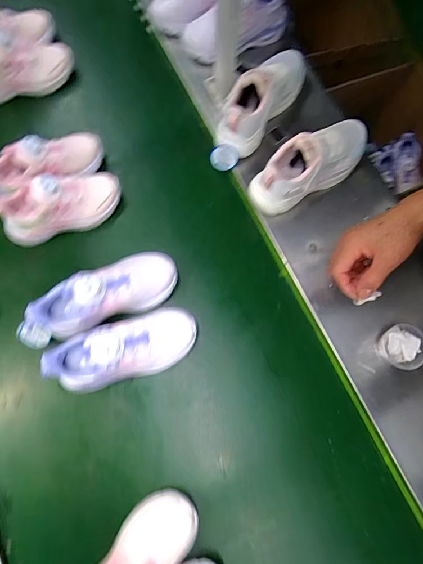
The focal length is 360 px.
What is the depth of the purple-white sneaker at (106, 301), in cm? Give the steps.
Opposite edges: (17, 329), (177, 272)
Real size parallel to the image plane ~ 26.3 cm
Size in pixels = sqrt((177 - 17)**2 + (329 - 272)**2) = 170 px
Distance from the camera = focal length * real size / size in pixels = 360 * 26.3 / 170 = 55.7 cm
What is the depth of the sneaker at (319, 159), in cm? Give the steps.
Opposite edges: (248, 196), (367, 132)
Real size parallel to the image plane ~ 21.9 cm
Size in pixels = sqrt((367 - 248)**2 + (196 - 132)**2) = 135 px
Distance from the camera = focal length * real size / size in pixels = 360 * 21.9 / 135 = 58.4 cm
